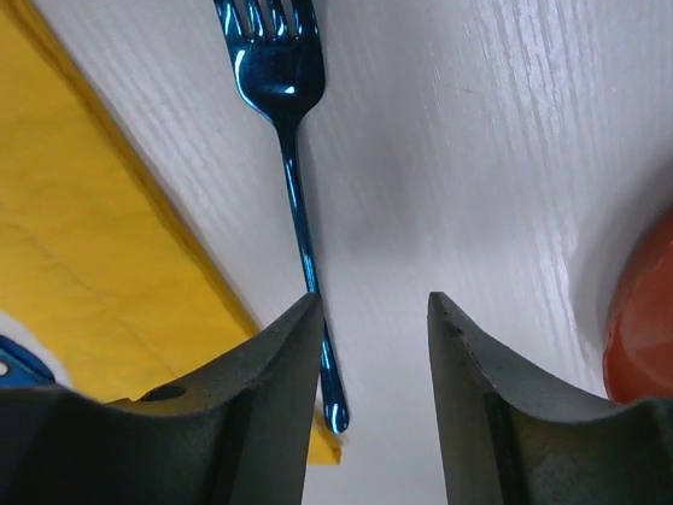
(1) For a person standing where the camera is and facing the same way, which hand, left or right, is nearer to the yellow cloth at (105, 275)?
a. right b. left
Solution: b. left
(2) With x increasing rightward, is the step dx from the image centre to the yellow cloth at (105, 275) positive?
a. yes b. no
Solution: b. no
